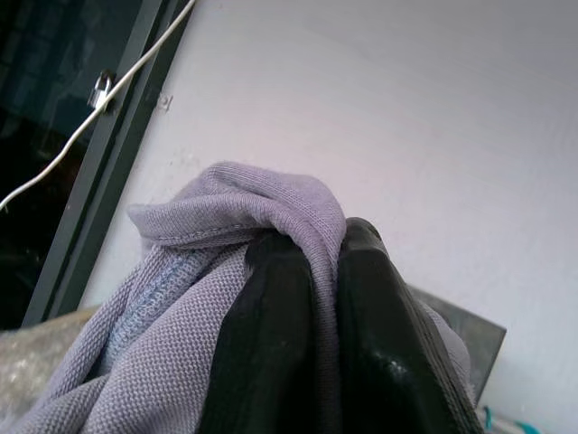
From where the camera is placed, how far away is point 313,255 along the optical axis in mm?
73

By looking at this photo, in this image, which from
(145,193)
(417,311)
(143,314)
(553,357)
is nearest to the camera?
(417,311)

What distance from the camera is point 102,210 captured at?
81.1 cm

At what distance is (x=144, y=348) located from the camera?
7.9 centimetres

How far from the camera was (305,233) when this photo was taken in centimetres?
7.6

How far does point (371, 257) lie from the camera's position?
2.81 inches

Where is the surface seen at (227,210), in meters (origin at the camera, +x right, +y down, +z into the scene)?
(-0.016, -0.001, 0.091)

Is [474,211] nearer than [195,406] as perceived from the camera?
No

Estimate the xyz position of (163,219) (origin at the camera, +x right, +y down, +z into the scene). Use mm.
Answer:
(-35, 2, 102)

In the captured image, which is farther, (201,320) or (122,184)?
(122,184)

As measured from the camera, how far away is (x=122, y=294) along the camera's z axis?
0.104 metres

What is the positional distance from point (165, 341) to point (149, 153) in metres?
0.789

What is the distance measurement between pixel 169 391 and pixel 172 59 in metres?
0.836

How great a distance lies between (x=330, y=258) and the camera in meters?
0.075

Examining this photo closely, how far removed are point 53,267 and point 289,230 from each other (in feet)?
2.964

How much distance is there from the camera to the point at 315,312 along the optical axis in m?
0.068

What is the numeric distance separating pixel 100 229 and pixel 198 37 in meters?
0.475

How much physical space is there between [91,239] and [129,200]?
0.126m

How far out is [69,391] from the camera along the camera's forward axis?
0.087m

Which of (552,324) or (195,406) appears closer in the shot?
(195,406)

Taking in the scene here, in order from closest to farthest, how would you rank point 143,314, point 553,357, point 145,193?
point 143,314 < point 553,357 < point 145,193

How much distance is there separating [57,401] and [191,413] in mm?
33

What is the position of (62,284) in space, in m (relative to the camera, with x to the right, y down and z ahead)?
(-0.514, 0.162, 0.826)
